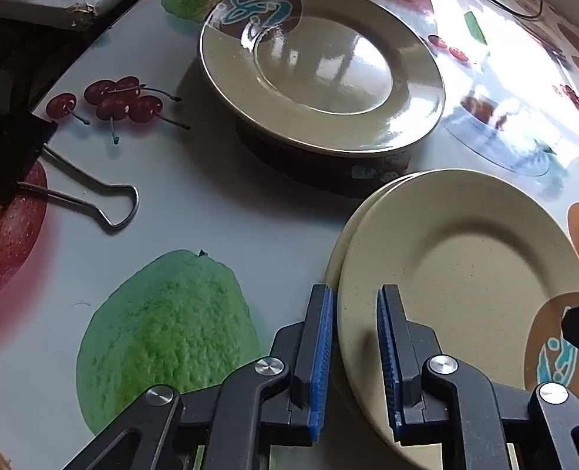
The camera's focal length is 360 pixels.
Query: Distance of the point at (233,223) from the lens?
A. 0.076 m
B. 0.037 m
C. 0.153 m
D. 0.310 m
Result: C. 0.153 m
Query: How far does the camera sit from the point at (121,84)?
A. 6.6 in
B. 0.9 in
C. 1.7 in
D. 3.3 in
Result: A. 6.6 in
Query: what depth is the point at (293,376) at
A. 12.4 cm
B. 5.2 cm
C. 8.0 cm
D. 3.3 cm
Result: C. 8.0 cm
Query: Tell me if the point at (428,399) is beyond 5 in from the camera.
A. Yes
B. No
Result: B. No
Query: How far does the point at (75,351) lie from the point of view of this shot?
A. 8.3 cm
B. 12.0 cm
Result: B. 12.0 cm
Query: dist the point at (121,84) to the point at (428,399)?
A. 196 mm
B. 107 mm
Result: A. 196 mm
